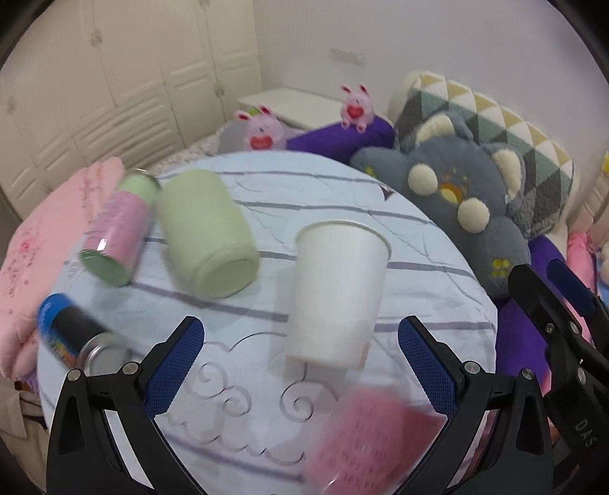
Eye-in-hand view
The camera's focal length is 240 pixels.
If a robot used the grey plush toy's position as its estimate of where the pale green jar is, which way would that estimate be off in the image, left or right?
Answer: right
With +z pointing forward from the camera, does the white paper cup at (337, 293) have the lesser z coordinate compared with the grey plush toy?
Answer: yes
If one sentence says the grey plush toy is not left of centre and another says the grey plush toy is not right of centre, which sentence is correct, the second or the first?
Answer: the first
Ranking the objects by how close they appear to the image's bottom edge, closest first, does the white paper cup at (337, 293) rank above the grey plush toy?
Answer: yes
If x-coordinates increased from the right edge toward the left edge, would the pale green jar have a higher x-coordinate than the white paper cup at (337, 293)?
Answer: yes
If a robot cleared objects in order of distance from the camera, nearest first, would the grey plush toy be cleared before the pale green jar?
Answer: no
